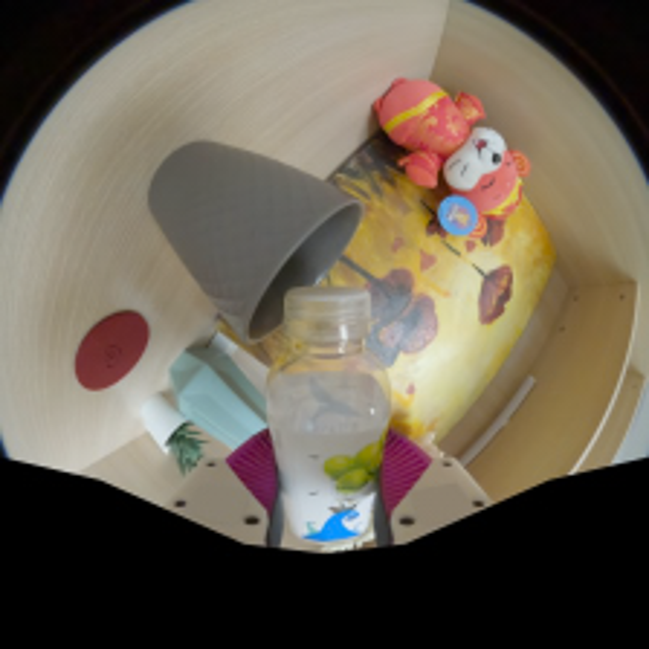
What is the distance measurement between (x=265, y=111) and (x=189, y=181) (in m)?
0.093

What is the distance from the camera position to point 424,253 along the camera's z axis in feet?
1.015

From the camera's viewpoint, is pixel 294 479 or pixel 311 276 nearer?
pixel 294 479

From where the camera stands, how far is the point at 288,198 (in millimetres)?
82

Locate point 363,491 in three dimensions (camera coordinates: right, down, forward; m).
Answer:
(0.018, 0.080, 0.101)

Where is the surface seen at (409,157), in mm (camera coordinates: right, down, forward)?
(98, -191, 234)

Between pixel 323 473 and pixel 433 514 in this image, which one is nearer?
pixel 433 514

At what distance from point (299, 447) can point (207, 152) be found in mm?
145

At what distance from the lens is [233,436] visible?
0.263m

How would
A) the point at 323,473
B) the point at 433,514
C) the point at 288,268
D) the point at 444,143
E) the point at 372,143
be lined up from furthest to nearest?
1. the point at 372,143
2. the point at 444,143
3. the point at 288,268
4. the point at 323,473
5. the point at 433,514

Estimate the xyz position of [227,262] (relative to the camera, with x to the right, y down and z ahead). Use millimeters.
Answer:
(-36, -22, 86)

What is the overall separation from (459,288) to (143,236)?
366 mm

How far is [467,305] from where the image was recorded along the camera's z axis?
329 mm

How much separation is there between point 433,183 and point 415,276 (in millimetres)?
124

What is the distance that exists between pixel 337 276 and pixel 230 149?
21.9cm

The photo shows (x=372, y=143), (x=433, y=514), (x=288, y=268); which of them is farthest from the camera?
(x=372, y=143)

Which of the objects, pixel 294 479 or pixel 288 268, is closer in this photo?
pixel 294 479

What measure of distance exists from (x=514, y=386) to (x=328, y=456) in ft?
1.594

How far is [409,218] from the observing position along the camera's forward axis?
0.299 metres

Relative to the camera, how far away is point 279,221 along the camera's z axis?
0.261 ft

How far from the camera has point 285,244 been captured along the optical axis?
0.257 feet

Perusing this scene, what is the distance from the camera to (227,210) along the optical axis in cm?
8.4

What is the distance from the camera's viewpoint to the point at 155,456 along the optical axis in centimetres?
29.2
